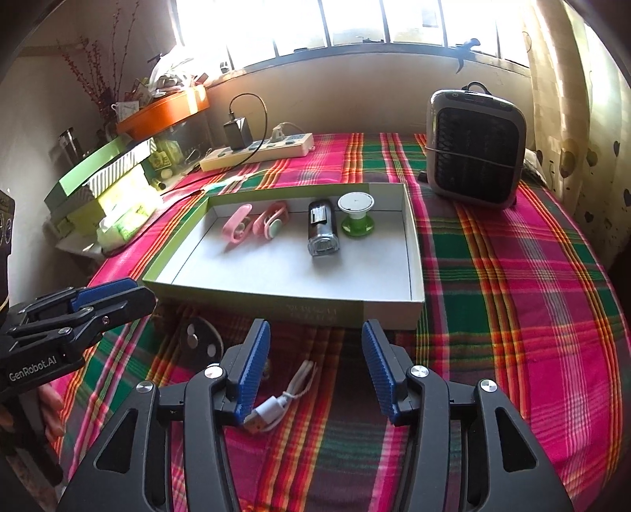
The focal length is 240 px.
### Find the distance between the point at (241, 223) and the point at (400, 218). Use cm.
Around 17.2 cm.

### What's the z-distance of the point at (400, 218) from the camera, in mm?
Around 240 mm.

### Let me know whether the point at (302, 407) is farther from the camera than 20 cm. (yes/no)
No.

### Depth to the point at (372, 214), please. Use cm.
Around 25.1 cm.

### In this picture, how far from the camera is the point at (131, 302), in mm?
Around 115 mm.

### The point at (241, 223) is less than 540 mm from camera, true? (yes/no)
Yes.

